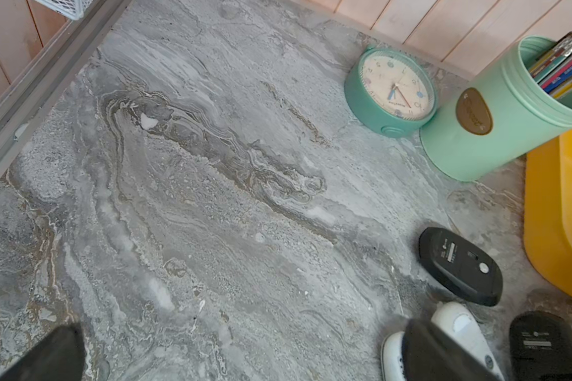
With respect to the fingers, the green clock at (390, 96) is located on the right.
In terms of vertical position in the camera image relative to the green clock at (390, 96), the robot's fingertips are further down.
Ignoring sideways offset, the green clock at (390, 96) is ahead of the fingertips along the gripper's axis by 37.1 cm.
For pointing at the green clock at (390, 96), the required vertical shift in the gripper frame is down.
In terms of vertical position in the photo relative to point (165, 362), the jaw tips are further up.
